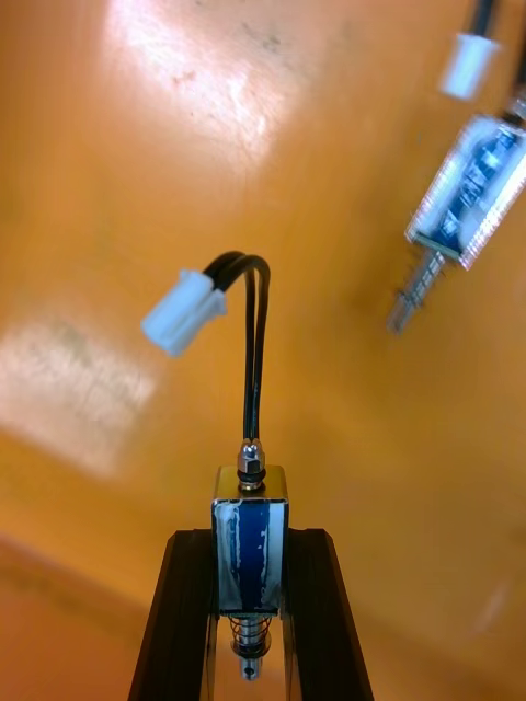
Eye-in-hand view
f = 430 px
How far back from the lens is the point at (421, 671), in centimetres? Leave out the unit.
17.6
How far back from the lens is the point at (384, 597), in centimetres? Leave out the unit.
16.3
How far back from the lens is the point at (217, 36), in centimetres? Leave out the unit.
10.4
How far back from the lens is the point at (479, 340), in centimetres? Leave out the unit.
12.3
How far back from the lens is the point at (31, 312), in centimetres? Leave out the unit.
13.7
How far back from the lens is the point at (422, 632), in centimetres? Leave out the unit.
16.8
